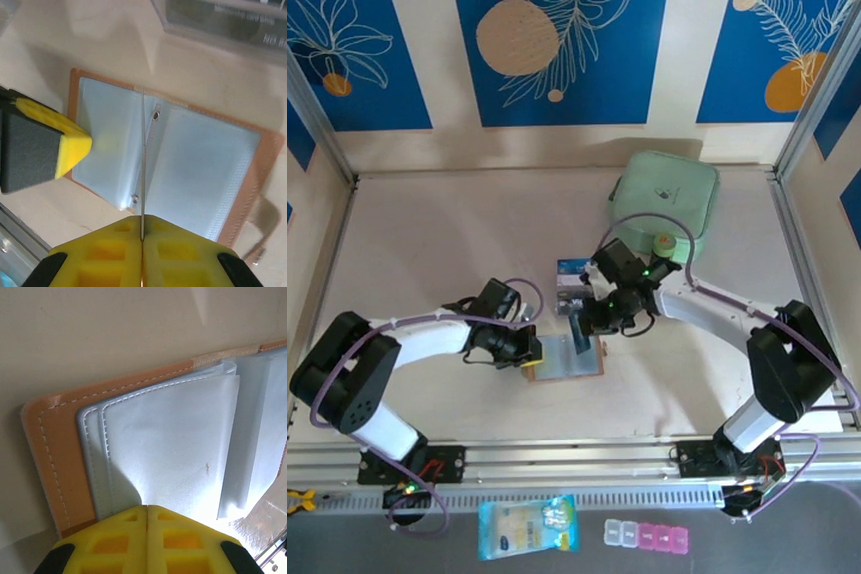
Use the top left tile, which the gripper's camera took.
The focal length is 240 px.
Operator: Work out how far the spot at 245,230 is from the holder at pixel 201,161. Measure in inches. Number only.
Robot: 2.2
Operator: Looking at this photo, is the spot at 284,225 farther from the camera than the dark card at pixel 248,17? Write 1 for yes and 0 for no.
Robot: 1
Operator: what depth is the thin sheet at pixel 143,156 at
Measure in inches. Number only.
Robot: 6.7
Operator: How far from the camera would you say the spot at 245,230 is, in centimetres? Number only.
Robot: 15.5
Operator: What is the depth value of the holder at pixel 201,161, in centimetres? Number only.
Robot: 14.9
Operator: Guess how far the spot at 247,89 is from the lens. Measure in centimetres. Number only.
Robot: 13.6
